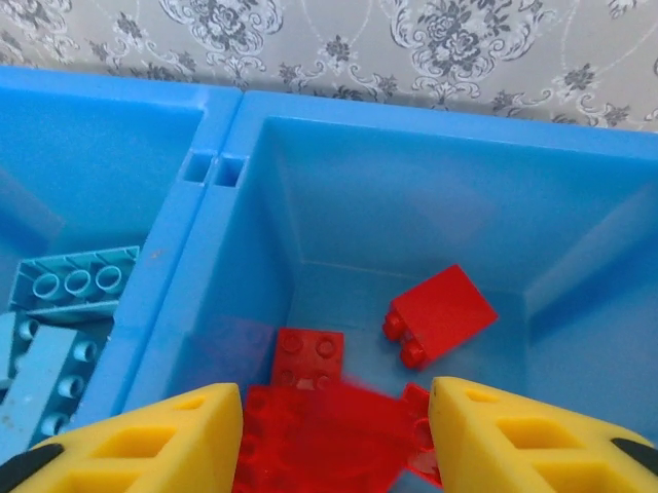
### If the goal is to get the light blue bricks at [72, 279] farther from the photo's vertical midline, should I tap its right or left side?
right

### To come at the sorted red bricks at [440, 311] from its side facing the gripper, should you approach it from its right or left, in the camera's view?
left

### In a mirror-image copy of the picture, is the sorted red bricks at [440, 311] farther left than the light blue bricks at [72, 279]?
yes

